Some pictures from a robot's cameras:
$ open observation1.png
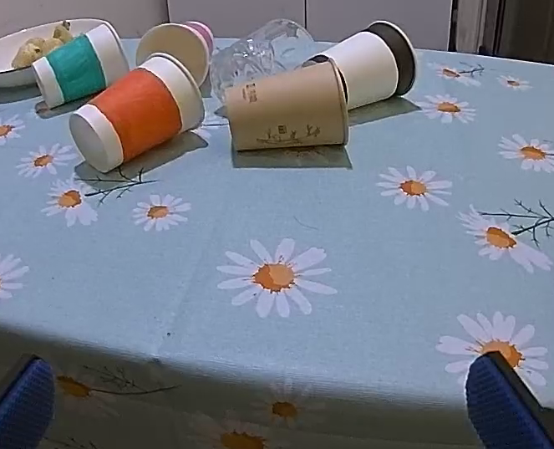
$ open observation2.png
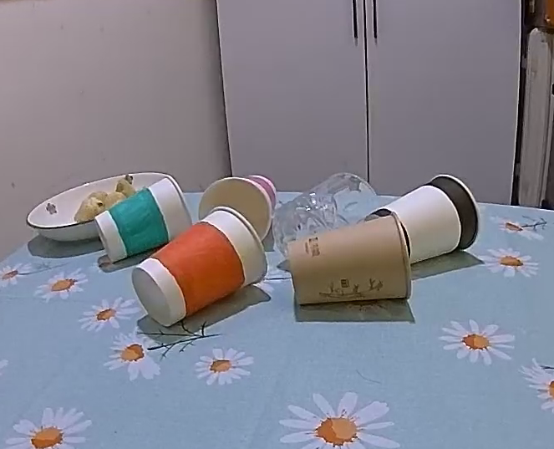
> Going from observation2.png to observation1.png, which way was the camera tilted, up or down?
down
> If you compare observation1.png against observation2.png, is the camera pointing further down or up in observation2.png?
up
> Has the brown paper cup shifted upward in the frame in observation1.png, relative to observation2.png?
yes
